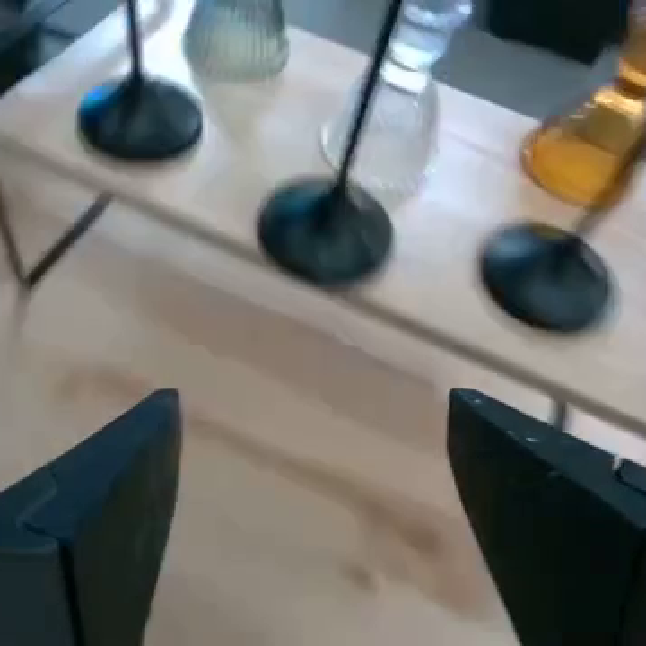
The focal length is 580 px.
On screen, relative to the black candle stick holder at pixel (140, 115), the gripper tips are lower.
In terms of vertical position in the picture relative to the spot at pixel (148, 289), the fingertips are further down.
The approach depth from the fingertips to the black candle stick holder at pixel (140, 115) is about 22.7 cm.
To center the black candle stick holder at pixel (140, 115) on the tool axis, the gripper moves 8.0 cm to the left and 5.1 cm up.
